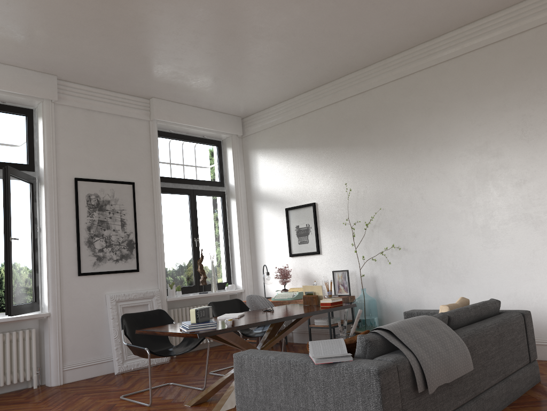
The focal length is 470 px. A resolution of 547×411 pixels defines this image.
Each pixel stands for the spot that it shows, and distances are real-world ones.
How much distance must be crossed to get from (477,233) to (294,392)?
3.68 m

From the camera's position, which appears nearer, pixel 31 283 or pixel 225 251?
pixel 31 283

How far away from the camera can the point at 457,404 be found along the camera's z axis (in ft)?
10.4

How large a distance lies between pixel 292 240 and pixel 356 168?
1.64 meters

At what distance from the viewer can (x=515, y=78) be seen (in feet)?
17.8

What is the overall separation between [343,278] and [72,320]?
146 inches

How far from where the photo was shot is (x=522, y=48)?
5.39 m

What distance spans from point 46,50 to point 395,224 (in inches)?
193

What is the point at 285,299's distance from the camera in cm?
686

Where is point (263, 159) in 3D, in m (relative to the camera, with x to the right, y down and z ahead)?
(-0.18, -1.00, 8.34)

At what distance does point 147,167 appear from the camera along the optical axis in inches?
285

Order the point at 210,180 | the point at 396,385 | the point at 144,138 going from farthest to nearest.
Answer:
the point at 210,180 > the point at 144,138 > the point at 396,385

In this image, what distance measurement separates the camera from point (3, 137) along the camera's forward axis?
6124 mm

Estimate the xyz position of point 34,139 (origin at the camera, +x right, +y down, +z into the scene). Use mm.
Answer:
(-3214, -1028, 6382)

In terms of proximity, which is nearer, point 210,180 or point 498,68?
point 498,68

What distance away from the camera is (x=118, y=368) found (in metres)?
6.28

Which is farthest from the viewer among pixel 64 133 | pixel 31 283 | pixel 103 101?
pixel 103 101

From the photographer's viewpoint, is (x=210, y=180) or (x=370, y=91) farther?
(x=210, y=180)

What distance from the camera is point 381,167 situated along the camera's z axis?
262 inches

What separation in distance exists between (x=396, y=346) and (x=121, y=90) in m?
5.71

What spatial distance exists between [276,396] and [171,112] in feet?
18.0

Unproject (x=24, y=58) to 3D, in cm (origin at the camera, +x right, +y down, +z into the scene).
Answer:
(-302, -191, 576)

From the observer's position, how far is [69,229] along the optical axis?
628 cm
